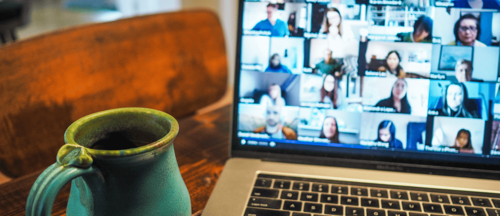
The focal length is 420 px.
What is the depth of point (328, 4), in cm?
40.8
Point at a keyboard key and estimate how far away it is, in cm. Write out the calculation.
Location: (265, 203)
Edge pixels: (248, 202), (280, 204)
Size in pixels = √((280 − 248)² + (204 − 202)²) = 32 px
Real size ≈ 2.9 cm
Distance = focal length × real size ÷ size in pixels = 420 × 2.9 ÷ 32 = 38.1 cm
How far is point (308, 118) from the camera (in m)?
0.423
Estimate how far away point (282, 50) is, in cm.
41.8
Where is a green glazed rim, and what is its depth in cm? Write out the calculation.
Location: (119, 116)
Edge pixels: (65, 132), (178, 125)
Size in pixels = √((178 − 65)² + (132 − 125)²) = 113 px
Real size ≈ 8.0 cm
Distance = focal length × real size ÷ size in pixels = 420 × 8.0 ÷ 113 = 29.7 cm
